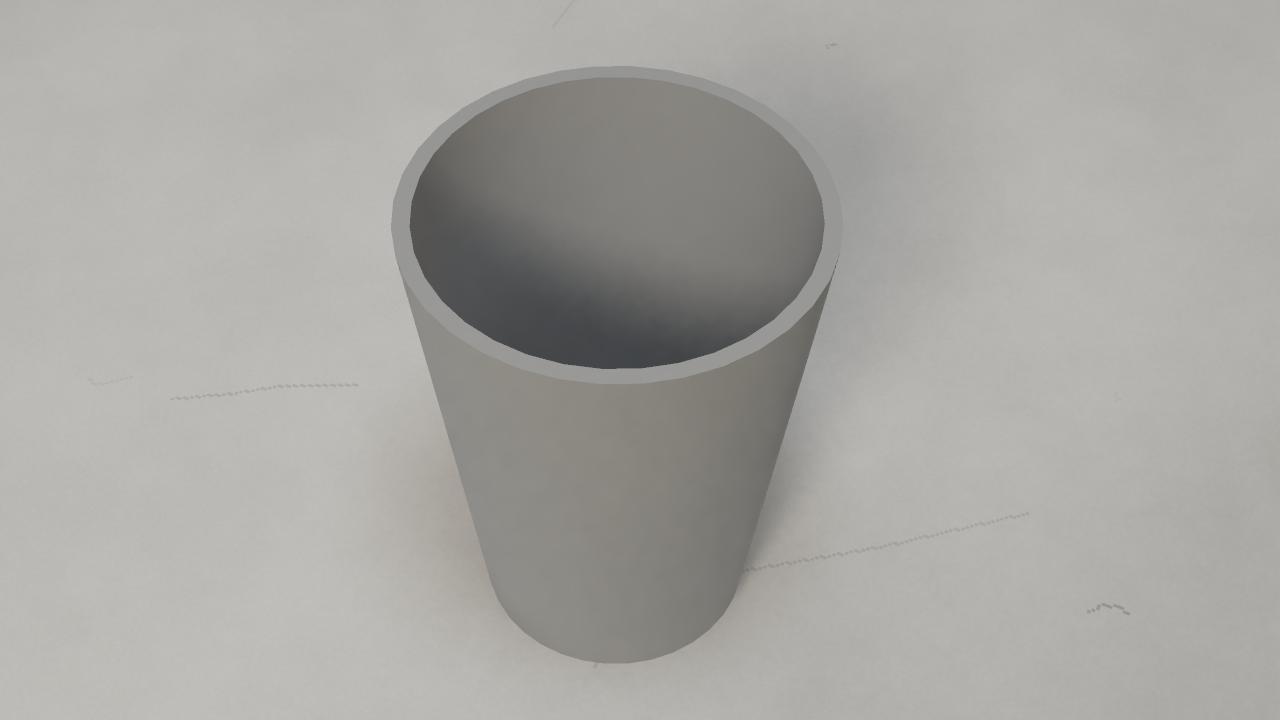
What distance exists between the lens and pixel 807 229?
1.023 ft

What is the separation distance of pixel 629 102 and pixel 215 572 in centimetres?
12.8

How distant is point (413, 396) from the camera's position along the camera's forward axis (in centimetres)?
40.0

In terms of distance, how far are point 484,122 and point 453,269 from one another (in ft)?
0.088

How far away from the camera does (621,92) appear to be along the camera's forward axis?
0.325m

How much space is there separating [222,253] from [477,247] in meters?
0.117

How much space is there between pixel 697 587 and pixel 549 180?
0.079m

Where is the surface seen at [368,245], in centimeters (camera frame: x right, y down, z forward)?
(-6.3, -2.6, 42.9)

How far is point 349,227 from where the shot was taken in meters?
0.433

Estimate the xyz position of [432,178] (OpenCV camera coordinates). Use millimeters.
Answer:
(-35, -30, 311)

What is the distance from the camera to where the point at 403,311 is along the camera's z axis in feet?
1.365

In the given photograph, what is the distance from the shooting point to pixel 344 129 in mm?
455

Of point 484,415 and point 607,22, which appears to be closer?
point 484,415

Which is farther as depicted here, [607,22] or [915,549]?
[607,22]

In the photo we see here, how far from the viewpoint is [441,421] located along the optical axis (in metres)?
0.395

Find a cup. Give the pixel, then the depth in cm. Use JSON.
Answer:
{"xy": [616, 277], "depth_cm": 35.3}

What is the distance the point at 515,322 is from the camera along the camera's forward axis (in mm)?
351

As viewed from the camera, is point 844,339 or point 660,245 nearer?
point 660,245
